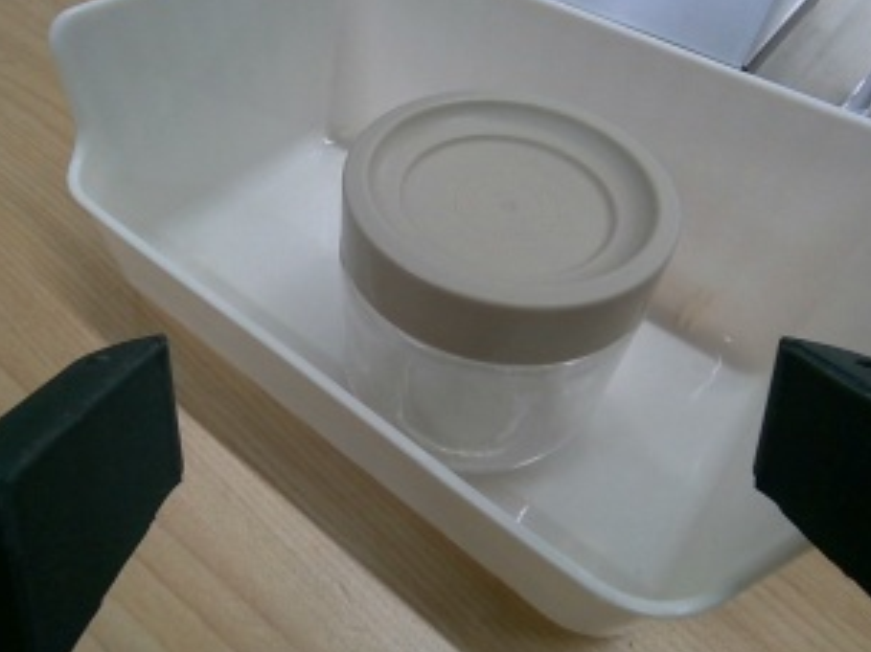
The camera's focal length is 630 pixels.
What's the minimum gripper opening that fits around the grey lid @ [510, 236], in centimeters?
Around 7 centimeters, I'd say.
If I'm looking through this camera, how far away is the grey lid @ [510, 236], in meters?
I'd estimate 0.14 meters.
